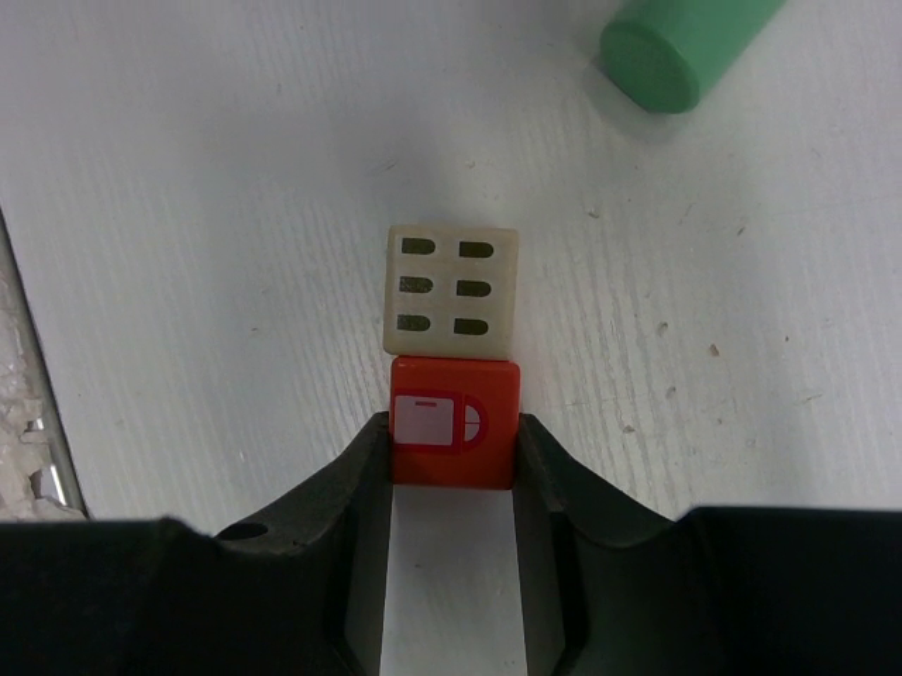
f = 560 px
If the wrist camera were aimed at the orange cube @ (455,407), which way should it pan to aim at the green cylinder @ (668,49), right or left? right
Along the image's horizontal, which way should someone push the orange cube @ (455,407) to move it toward the green cylinder @ (668,49), right or left? right
